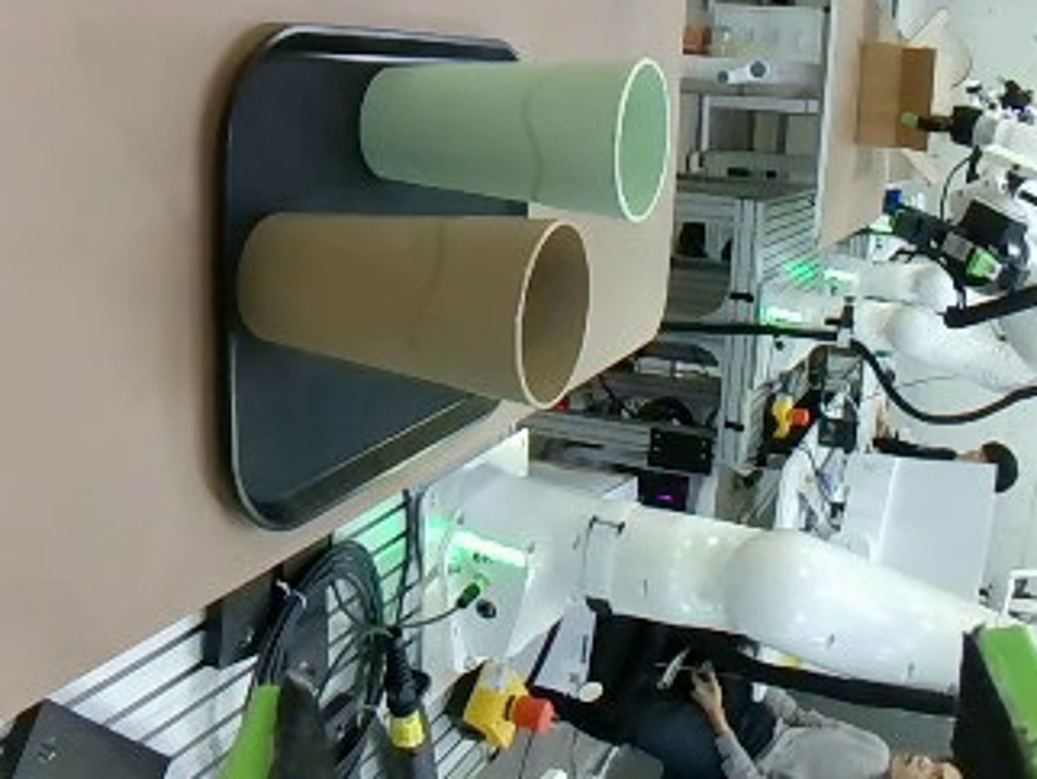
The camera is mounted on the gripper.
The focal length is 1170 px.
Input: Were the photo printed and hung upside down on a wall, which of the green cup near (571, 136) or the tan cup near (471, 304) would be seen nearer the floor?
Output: the green cup
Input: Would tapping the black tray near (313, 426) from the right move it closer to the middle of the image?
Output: no
